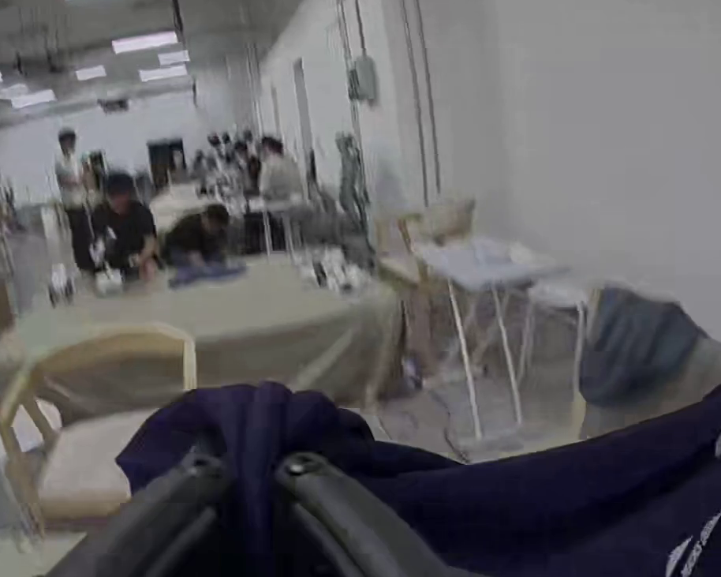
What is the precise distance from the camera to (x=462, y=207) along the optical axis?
2555 mm

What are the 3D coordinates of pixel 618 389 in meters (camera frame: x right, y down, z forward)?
(0.546, 0.211, 0.844)

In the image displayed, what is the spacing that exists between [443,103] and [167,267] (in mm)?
2512

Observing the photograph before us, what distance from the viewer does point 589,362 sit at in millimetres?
914

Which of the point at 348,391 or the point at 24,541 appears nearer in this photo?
the point at 24,541

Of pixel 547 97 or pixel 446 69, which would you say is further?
pixel 446 69

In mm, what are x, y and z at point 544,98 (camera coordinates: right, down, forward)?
(1274, -1194, 2683)

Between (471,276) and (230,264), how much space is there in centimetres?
177.9

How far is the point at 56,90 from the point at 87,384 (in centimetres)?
635.5

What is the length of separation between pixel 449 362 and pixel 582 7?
7.083ft

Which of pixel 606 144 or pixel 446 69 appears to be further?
pixel 446 69

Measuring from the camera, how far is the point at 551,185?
2860mm

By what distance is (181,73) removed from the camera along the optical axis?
6.076 metres

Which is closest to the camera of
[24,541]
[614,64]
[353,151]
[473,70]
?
[24,541]

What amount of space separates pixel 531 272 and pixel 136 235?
259.3 centimetres

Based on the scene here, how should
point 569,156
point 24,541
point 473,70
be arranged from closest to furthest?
point 24,541, point 569,156, point 473,70

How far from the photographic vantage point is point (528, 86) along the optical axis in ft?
9.175

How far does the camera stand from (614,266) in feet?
8.116

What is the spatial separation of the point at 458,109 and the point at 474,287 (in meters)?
2.525

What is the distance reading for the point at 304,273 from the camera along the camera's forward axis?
2.505 m

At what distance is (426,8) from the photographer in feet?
10.456

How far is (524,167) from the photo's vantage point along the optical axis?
3.079 m

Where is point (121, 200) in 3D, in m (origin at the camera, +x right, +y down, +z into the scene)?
(-1.698, -0.627, 2.855)
